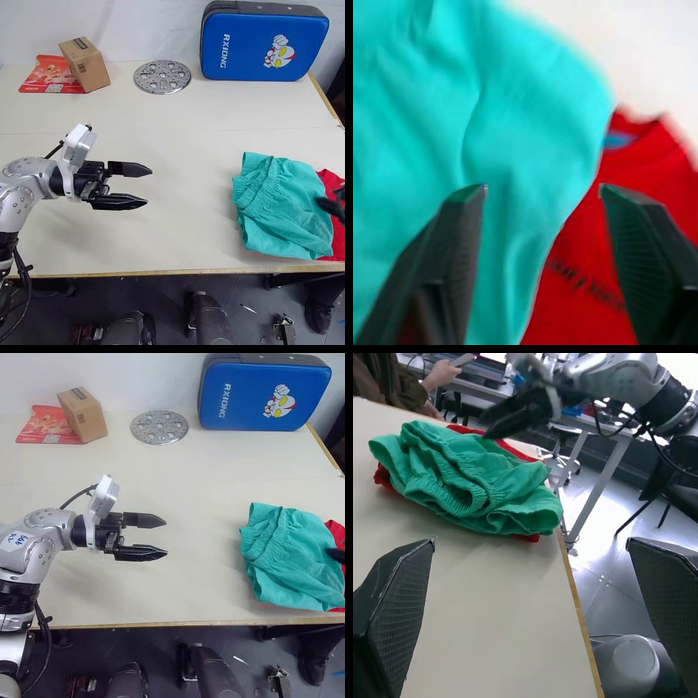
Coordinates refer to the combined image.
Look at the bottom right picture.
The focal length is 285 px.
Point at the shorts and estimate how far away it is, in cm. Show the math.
Pixel: (471, 475)
Edges: (374, 438), (560, 520)
Size in the image = √((560 - 374)² + (520 - 438)²) = 203 px
Actual size ≈ 22.3 cm
Distance from the camera = focal length × actual size / size in the image = 285 × 22.3 / 203 = 31.3 cm
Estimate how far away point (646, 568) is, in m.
0.09
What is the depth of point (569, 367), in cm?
35.5
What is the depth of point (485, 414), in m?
0.40
